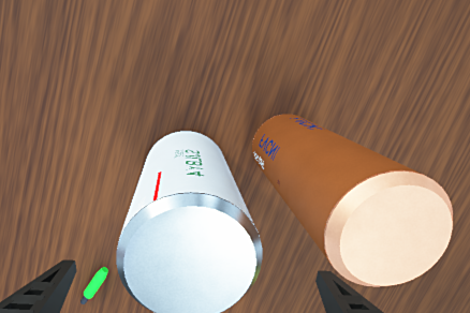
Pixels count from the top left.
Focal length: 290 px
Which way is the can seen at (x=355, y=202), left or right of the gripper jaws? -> right
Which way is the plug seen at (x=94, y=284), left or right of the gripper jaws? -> left
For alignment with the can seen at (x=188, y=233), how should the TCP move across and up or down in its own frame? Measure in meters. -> 0.004m left, 0.002m up
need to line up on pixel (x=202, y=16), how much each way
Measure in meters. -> 0.001m right, 0.089m up
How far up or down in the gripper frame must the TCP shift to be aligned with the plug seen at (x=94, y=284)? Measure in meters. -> 0.132m down
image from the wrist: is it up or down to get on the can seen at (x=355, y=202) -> up
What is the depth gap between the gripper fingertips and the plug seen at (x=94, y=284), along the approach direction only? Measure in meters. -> 0.110m
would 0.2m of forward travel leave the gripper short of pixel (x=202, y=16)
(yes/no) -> no
